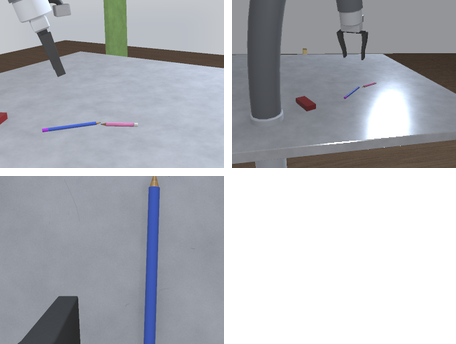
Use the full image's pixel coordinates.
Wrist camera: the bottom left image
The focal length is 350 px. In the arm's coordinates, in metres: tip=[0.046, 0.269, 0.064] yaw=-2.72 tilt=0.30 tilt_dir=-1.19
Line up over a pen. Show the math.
Pen: pixel (151, 271)
Going straight down, the gripper lands at: (157, 291)
Gap right in the image ≈ -0.004 m
Gap up in the image ≈ 0.015 m
Image right, in the arm's axes = (cos(yaw), sin(yaw)) = (cos(-2.72), sin(-2.72)) = (-0.912, -0.409)
Image up, in the arm's axes = (-sin(yaw), cos(yaw)) = (0.409, -0.912)
Move = gap right · image right + gap up · image up = -0.004 · (-0.912, -0.409) + 0.015 · (0.409, -0.912) = (0.010, -0.012) m
New position = tip + move = (0.046, 0.269) + (0.010, -0.012) = (0.056, 0.257) m
Length of the move = √(0.010² + (-0.012)²) = 0.016 m
Lined up to begin with (within 0.02 m)? 0.016 < 0.02, so yes
